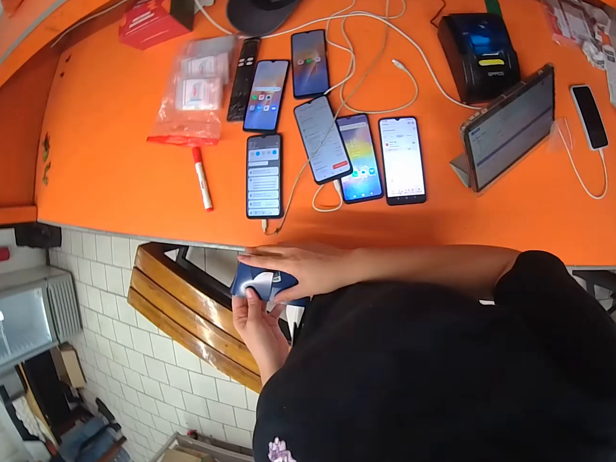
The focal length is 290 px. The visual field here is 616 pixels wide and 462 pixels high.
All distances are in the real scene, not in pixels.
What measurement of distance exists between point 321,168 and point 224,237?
240mm

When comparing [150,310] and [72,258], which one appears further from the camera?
[72,258]

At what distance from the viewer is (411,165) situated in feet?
1.64

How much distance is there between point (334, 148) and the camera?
1.689ft

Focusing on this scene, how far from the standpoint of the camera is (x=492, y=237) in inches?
18.62

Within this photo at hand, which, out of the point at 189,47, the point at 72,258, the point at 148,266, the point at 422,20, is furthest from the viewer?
the point at 72,258

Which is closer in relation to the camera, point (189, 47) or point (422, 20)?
point (422, 20)

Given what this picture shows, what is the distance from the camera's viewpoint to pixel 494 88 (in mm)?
407

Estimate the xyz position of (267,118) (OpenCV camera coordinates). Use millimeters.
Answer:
(-85, -222, 547)

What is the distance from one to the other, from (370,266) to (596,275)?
1436mm

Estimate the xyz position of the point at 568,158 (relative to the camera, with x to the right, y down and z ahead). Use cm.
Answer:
(55.0, -15.7, 42.3)

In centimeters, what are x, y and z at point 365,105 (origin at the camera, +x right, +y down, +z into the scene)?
(10.5, -23.9, 51.1)

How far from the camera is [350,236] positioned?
527mm

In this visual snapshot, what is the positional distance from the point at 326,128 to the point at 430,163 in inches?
8.06

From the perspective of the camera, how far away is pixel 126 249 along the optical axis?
1.50m

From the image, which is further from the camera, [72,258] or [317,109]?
[72,258]

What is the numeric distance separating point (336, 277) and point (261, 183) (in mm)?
257

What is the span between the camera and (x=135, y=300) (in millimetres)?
1063

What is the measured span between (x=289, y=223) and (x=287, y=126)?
0.19 meters

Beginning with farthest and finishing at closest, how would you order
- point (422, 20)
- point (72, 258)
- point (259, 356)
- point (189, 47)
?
point (72, 258)
point (189, 47)
point (422, 20)
point (259, 356)

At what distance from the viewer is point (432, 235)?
0.50 m

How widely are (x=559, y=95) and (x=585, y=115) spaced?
83 millimetres

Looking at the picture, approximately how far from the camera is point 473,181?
1.477 feet
